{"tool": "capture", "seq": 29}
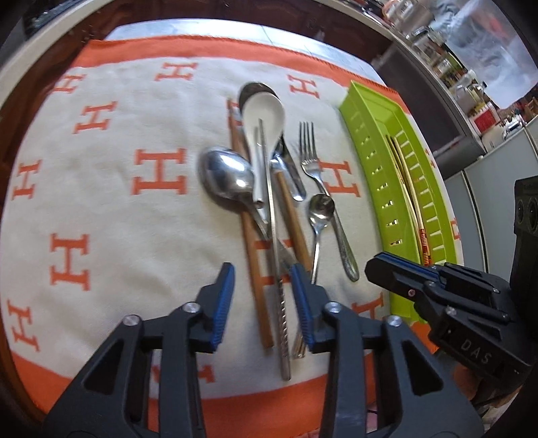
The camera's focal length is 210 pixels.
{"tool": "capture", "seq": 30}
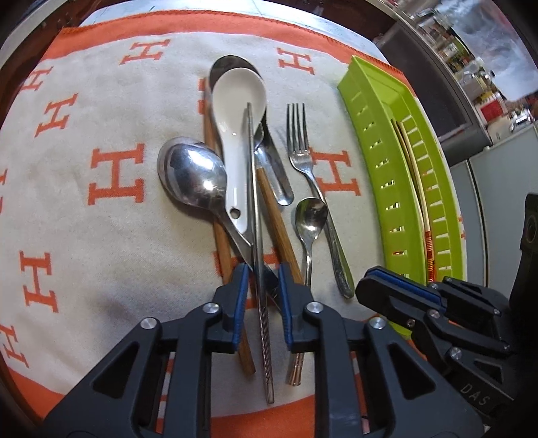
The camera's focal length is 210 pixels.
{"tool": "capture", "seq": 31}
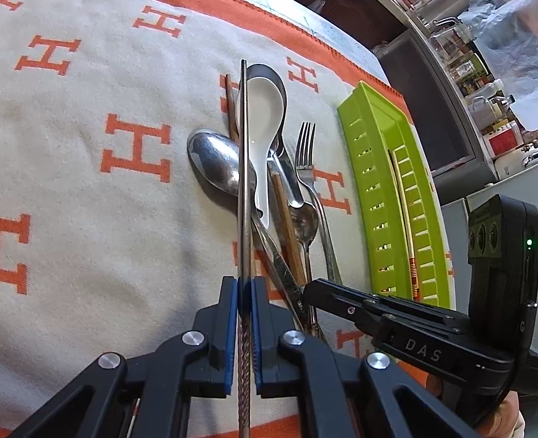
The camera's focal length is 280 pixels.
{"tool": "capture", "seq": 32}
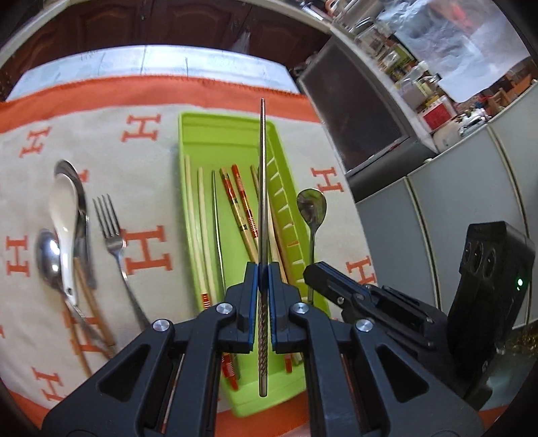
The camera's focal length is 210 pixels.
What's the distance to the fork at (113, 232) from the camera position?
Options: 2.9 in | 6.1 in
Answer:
6.1 in
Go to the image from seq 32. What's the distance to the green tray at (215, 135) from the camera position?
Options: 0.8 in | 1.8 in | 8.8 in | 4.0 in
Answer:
8.8 in
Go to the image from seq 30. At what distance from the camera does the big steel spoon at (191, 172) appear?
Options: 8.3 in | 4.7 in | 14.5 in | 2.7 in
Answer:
4.7 in
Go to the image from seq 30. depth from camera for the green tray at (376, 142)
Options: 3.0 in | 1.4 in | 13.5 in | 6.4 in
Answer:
6.4 in
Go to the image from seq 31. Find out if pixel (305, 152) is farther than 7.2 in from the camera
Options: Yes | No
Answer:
Yes
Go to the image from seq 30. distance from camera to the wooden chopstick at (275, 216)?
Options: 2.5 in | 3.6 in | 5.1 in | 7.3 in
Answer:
5.1 in
